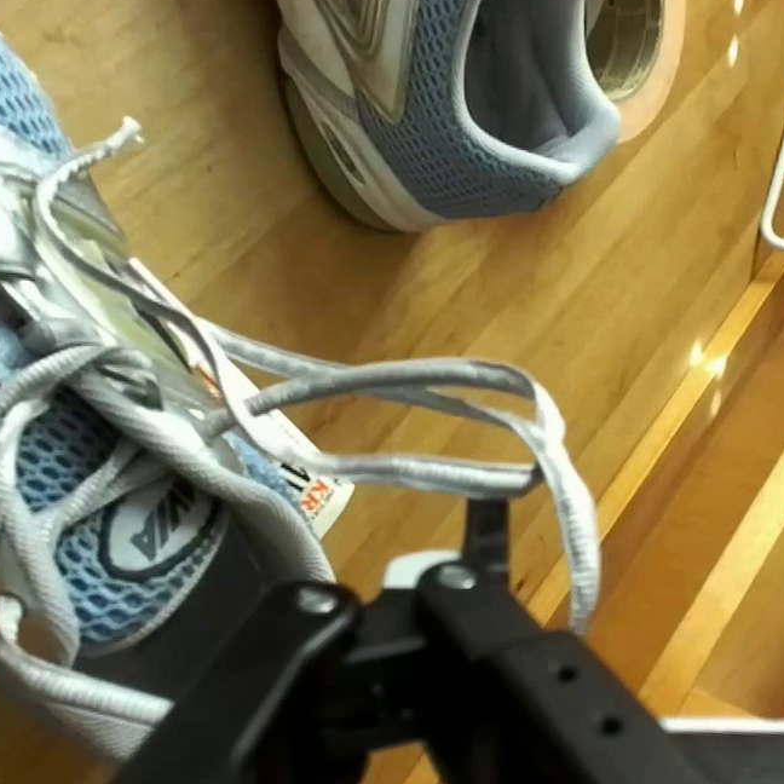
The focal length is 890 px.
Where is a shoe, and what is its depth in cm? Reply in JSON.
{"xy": [455, 116], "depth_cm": 29.4}
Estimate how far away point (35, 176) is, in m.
0.187
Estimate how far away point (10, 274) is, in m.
0.165
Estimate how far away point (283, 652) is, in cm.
10.5
